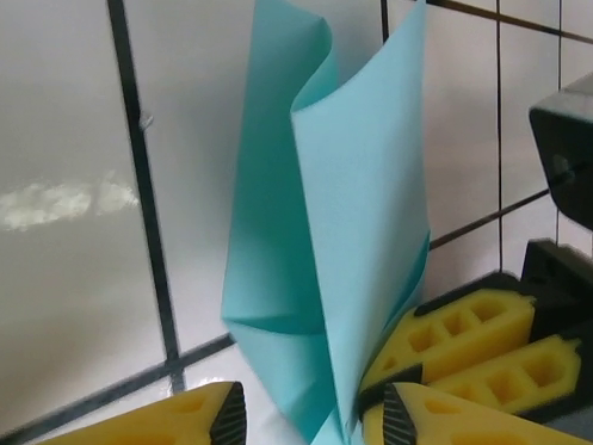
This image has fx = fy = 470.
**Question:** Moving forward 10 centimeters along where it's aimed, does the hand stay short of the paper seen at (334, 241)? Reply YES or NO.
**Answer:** NO

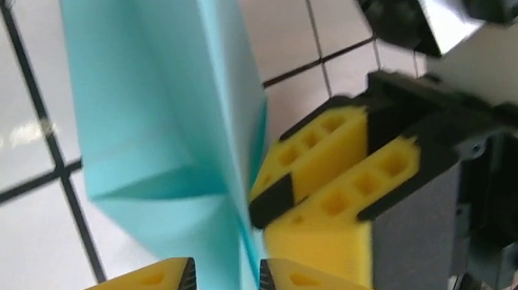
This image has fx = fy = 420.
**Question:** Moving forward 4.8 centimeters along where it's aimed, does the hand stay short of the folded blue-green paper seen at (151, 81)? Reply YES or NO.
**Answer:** YES

